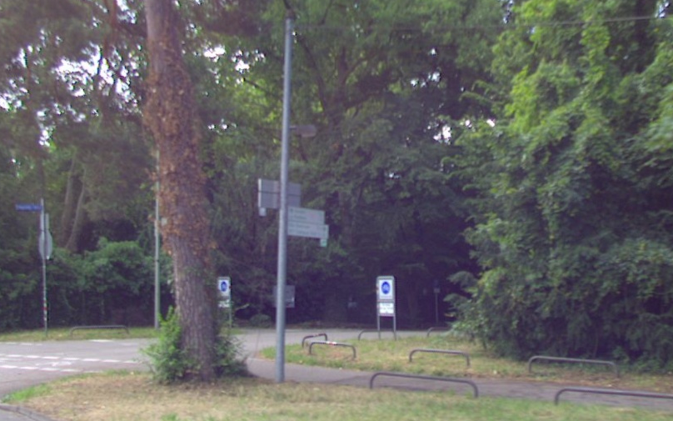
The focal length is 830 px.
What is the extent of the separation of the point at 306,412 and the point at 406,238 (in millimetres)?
28378

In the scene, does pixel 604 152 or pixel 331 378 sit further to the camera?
pixel 604 152

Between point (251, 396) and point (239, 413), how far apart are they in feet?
7.81

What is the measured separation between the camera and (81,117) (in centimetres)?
1894

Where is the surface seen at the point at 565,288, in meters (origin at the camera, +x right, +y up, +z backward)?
(4.90, -1.62, -17.69)

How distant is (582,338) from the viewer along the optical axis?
17659mm

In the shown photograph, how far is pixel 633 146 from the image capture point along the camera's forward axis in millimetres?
19580

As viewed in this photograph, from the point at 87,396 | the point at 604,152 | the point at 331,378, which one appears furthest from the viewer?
the point at 604,152

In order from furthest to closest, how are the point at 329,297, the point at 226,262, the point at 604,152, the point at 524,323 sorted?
the point at 329,297 > the point at 524,323 > the point at 604,152 > the point at 226,262

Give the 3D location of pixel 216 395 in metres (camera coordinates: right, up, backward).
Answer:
(-1.98, -2.96, -13.52)

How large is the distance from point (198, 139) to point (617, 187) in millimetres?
9448

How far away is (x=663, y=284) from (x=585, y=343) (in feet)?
7.69

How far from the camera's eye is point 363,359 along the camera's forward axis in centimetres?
1986

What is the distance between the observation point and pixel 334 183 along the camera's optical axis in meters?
38.9

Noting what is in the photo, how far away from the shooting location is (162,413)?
10.8 m

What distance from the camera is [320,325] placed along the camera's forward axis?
123 feet

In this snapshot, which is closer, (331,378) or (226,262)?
(226,262)

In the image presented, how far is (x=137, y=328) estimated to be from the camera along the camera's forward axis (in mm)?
30940

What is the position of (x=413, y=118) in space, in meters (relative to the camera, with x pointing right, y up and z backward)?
(3.54, 4.06, -38.64)

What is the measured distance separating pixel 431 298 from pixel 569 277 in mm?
26843

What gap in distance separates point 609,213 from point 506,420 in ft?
31.9

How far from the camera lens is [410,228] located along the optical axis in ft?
124

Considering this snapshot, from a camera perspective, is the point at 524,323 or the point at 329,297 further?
the point at 329,297
